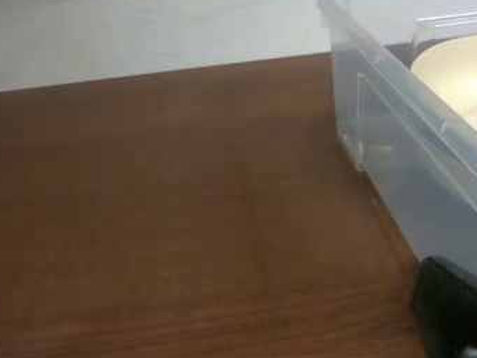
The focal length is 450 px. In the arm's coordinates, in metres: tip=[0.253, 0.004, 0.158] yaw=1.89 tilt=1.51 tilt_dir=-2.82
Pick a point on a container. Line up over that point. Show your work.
Container: pixel (474, 215)
Where the gripper would land: below the image
Offset right in the image: about 0.117 m
Offset up in the image: about 0.091 m
Image right, in the arm's axes = (cos(yaw), sin(yaw)) = (cos(1.89), sin(1.89)) = (-0.314, 0.949)
Image up, in the arm's axes = (-sin(yaw), cos(yaw)) = (-0.949, -0.314)
Move = offset right * image right + offset up * image up = 0.117 * (-0.314, 0.949) + 0.091 * (-0.949, -0.314) = (-0.123, 0.082) m
New position = tip + move = (0.253, 0.004) + (-0.123, 0.082) = (0.130, 0.086) m
Length of the move = sqrt((-0.123)^2 + 0.082^2) = 0.148 m
Lined up before moving (within 0.02 m)? 0.148 >= 0.02, so no
